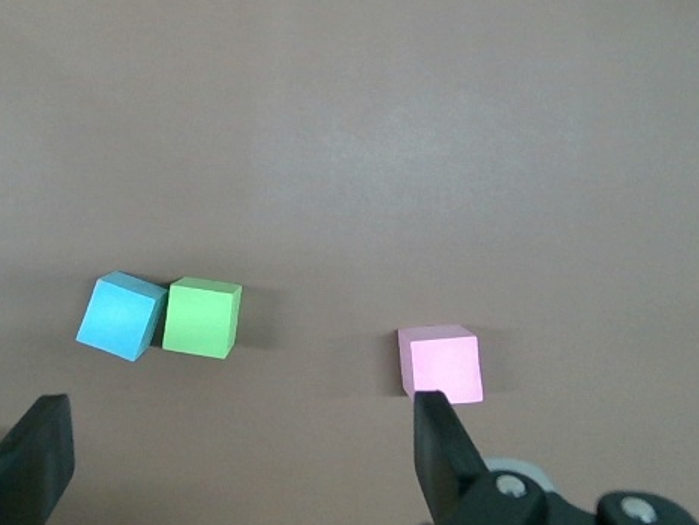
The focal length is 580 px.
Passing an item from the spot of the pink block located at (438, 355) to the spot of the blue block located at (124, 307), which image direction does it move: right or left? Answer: left
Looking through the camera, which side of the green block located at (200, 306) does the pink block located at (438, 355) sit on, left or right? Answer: right
